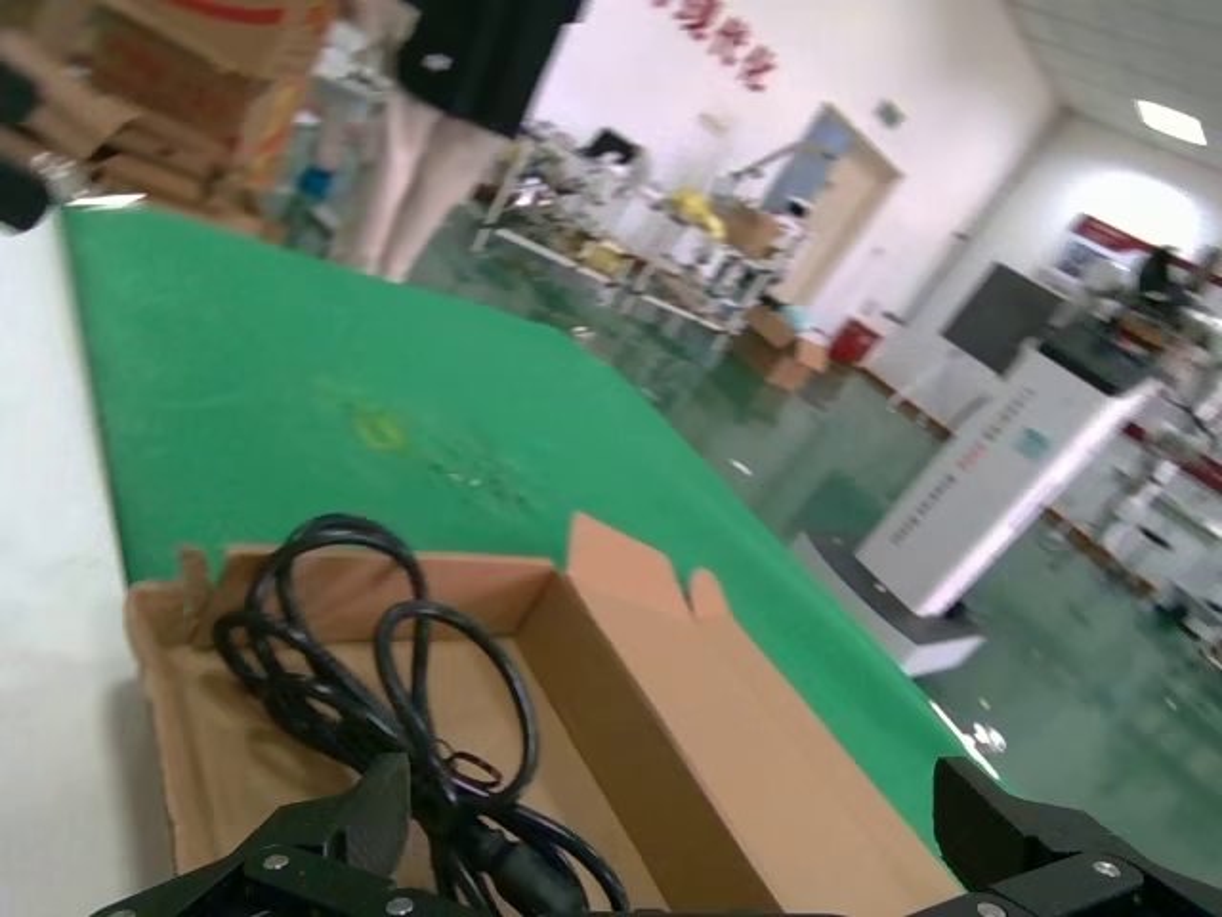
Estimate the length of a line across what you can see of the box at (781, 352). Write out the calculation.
Real size ≈ 59.6 cm
Endpoints: (745, 328), (811, 373)
Size in the image = √((811 − 745)² + (373 − 328)²) = 80 px
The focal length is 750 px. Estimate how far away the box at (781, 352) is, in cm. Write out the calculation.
Depth = focal length × real size / size in the image = 750 × 59.6 / 80 = 558.8 cm
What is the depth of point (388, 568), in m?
0.342
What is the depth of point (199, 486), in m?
0.394
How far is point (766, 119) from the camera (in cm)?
557.2
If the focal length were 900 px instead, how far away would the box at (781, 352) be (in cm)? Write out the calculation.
Depth = focal length × real size / size in the image = 900 × 59.6 / 80 = 670.5 cm
